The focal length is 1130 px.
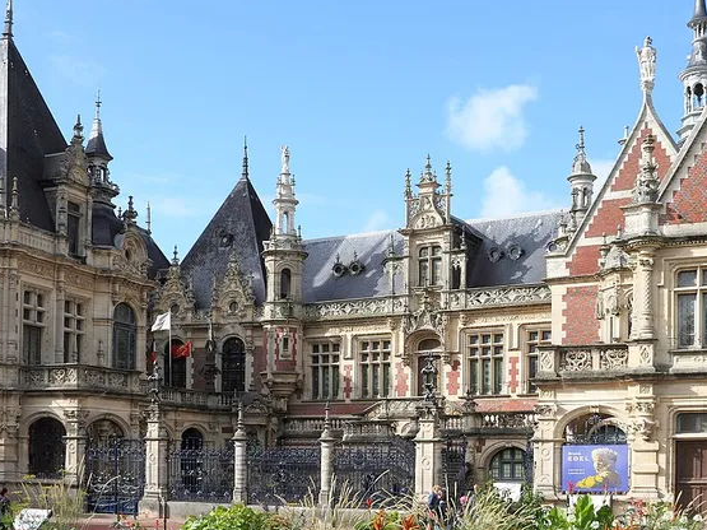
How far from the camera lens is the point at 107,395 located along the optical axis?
1503 inches

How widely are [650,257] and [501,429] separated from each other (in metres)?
13.4

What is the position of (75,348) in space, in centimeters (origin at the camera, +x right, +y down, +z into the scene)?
(-1009, 303, 4158)

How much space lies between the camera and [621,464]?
26.7 metres

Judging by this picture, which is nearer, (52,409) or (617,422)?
(617,422)

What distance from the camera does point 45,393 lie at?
37.6 meters

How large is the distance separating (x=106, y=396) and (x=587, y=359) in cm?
1749

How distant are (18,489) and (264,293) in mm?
15986

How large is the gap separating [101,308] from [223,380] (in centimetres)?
808

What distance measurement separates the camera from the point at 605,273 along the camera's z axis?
32.4 m

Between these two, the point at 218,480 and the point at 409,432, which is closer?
the point at 218,480

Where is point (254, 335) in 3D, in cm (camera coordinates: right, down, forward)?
(-421, 300, 4826)

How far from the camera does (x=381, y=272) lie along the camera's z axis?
159 feet

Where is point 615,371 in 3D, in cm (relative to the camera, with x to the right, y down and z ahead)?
(637, 258, 2733)

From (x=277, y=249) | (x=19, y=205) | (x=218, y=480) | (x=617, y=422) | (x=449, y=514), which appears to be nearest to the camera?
(x=449, y=514)

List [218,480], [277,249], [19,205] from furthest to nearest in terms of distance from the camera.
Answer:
[277,249], [19,205], [218,480]

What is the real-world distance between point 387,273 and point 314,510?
33.1m

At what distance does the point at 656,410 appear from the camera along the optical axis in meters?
26.7

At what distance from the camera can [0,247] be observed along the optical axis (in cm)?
3778

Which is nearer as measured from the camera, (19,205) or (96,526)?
(96,526)

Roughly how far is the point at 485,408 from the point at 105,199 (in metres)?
17.3

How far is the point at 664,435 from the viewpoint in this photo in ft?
87.4

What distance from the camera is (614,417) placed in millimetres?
27913
